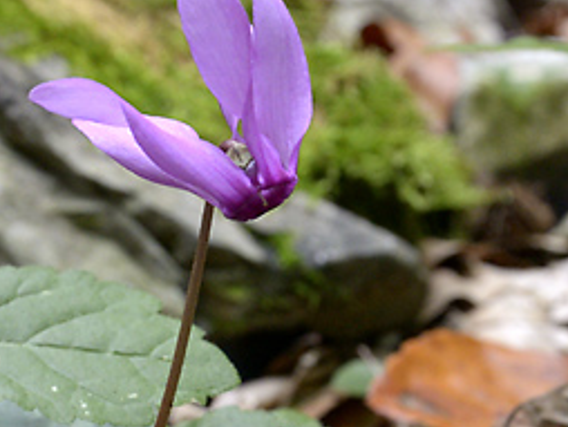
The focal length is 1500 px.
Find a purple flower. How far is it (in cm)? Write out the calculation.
Position in the image: (238, 90)
Opposite edges: (112, 157), (303, 52)
Apparent size = √((303 − 112)² + (157 − 52)²) = 218 px
Actual size ≈ 3.1 cm
Depth = focal length × actual size / apparent size = 1500 × 3.1 / 218 = 21.3 cm
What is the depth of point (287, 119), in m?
0.219
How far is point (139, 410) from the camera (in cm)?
25.4
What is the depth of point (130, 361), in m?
0.262
